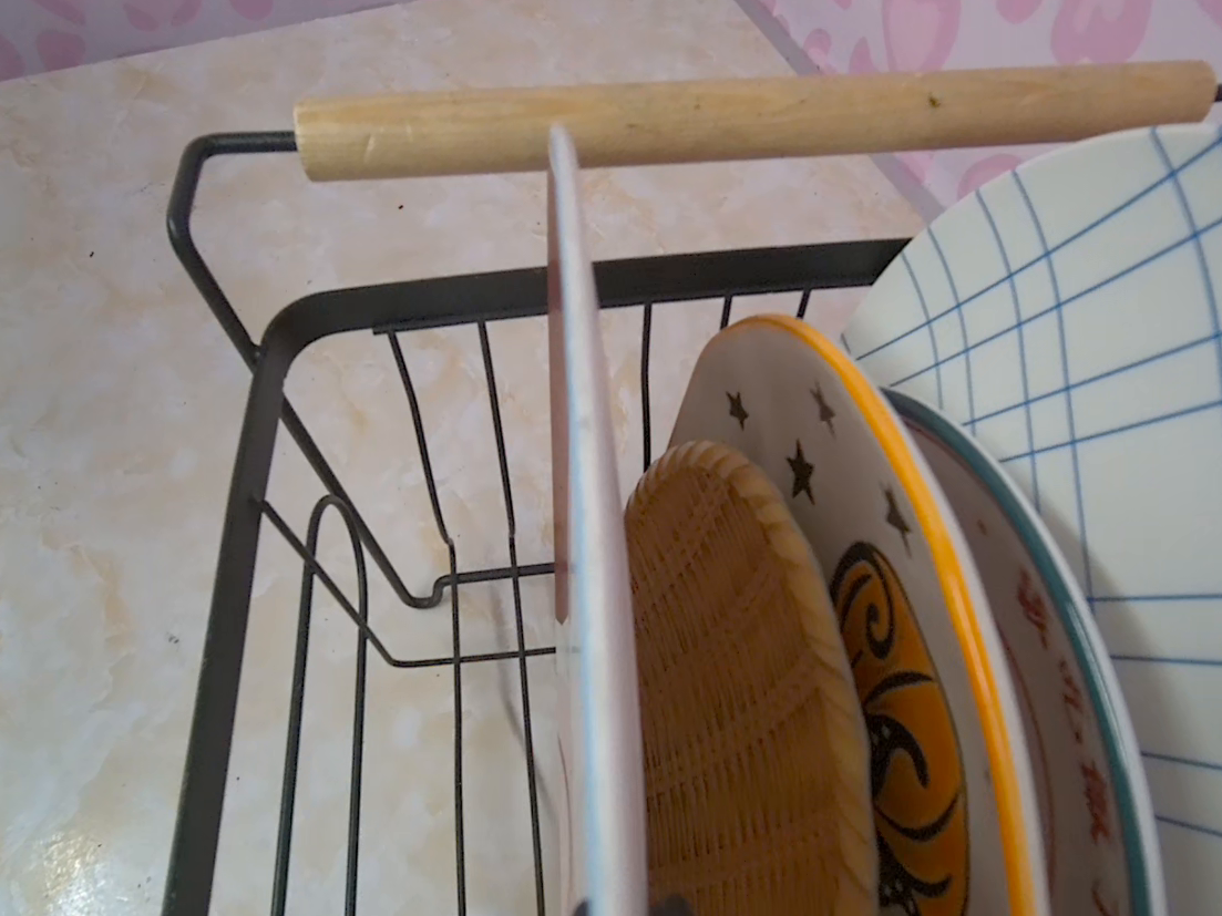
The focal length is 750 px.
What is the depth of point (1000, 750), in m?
0.11
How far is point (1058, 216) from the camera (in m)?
0.18
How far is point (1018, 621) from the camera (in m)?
0.14
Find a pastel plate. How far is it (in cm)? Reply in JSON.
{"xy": [1098, 810], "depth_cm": 12.8}
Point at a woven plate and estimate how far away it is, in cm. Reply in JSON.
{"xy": [758, 801], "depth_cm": 18.7}
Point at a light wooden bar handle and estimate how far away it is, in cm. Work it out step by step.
Pixel: (470, 132)
Edge pixels: (296, 140), (1213, 98)
Size in the image = √((1213 − 296)² + (140 − 98)²) = 918 px
Real size ≈ 24.6 cm
Depth = focal length × real size ÷ size in the image = 750 × 24.6 ÷ 918 = 20.1 cm
